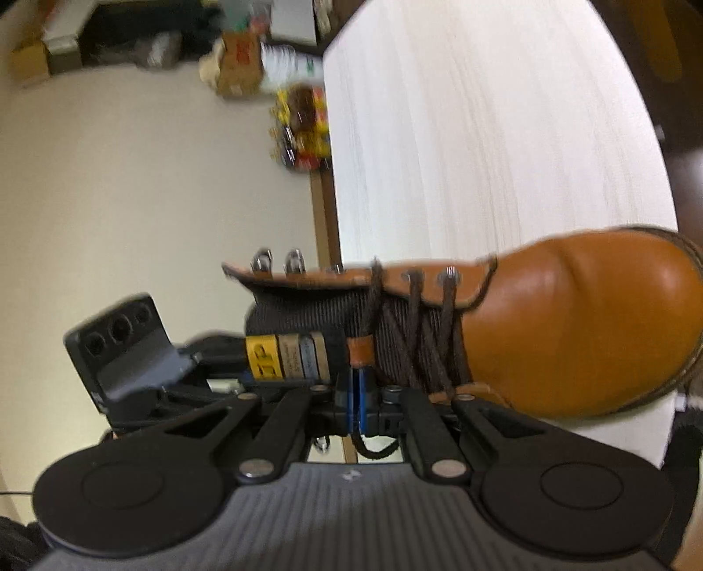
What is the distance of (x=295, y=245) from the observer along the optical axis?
1.927m

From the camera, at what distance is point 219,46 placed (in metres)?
1.450

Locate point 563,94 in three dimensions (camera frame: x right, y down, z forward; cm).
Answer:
(15.6, -15.3, 17.0)

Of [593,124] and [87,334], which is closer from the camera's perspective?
[593,124]

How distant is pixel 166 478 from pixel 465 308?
0.543 feet

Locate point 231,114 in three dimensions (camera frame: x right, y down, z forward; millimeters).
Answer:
(-781, -1184, 1749)

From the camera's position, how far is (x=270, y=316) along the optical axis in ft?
0.679

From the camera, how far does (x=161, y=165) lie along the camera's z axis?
1.541m

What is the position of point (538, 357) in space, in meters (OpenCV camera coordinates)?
(0.100, 0.031, 0.154)

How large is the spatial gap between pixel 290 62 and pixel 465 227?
2.024 m

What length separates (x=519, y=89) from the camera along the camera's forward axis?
20.1 cm

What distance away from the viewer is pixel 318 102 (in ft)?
5.526

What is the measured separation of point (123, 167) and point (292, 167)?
105.9 centimetres

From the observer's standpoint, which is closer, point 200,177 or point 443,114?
point 443,114

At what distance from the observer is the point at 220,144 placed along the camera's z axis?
1.719 m

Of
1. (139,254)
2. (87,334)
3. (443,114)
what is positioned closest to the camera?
(87,334)

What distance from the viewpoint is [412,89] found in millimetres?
305

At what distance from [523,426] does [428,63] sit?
0.355 meters

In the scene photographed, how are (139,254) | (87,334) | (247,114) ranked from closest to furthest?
(87,334) → (139,254) → (247,114)

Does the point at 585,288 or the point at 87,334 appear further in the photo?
the point at 87,334

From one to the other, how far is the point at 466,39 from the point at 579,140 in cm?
16.0

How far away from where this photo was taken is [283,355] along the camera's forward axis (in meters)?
0.202

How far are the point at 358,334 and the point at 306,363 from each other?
38mm
